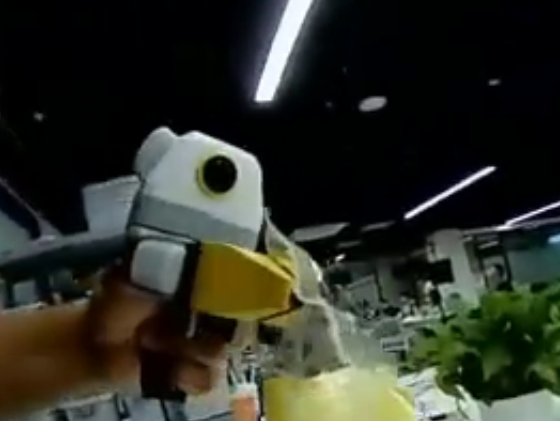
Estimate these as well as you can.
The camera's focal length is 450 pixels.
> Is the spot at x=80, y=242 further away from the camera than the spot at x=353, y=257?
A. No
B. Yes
A. No
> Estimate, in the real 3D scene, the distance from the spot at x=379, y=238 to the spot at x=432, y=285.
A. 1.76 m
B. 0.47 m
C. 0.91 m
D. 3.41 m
C. 0.91 m
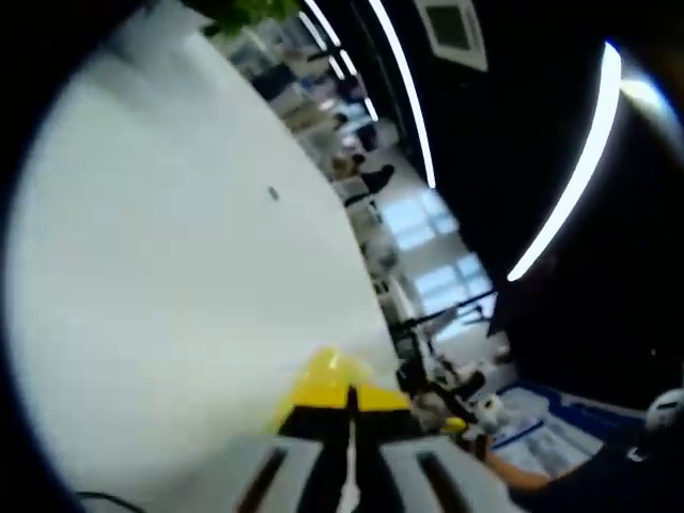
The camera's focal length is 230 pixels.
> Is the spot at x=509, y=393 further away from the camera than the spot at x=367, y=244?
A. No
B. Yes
A. No
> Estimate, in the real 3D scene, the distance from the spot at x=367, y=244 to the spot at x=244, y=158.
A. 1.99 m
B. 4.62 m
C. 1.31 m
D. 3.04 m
B. 4.62 m
